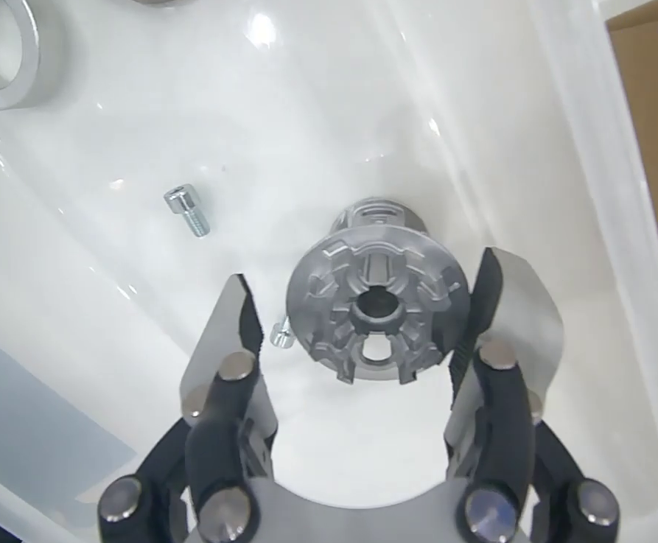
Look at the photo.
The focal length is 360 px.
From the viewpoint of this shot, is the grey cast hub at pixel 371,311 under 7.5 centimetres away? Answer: no
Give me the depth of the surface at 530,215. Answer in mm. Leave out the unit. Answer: 147
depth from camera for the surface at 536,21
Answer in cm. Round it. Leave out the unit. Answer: 11
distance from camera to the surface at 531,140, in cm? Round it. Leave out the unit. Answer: 13
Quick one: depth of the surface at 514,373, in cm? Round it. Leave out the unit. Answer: 8
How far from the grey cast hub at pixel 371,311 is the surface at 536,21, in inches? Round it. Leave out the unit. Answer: 5
